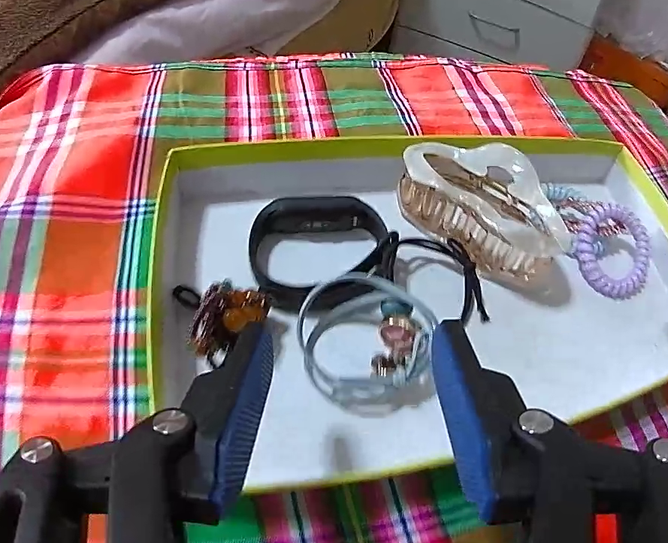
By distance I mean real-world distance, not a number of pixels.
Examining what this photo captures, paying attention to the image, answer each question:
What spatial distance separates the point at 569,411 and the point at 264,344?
146 millimetres

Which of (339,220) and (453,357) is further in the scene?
(339,220)

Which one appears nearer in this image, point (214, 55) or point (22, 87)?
point (22, 87)

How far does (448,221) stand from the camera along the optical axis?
21.2 centimetres

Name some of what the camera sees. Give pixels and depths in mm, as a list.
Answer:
- brown clip (226, 318): 164 mm
- plaid-covered table (57, 299): 182 mm
- black wristband (316, 239): 220 mm

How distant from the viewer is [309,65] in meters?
0.303

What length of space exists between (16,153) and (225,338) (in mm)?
189

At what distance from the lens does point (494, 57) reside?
810mm

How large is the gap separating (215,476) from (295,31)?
61.0 cm

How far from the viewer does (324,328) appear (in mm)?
193

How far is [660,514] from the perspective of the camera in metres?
0.054

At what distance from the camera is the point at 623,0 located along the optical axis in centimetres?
91.1

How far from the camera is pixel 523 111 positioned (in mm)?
304

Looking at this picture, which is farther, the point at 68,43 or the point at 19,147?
the point at 68,43

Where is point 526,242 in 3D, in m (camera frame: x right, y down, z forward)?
(0.083, -0.011, 0.187)

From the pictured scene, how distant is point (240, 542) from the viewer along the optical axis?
0.143 metres

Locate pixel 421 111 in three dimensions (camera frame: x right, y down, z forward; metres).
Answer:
(0.057, -0.103, 0.283)

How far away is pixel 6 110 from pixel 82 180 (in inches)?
4.51
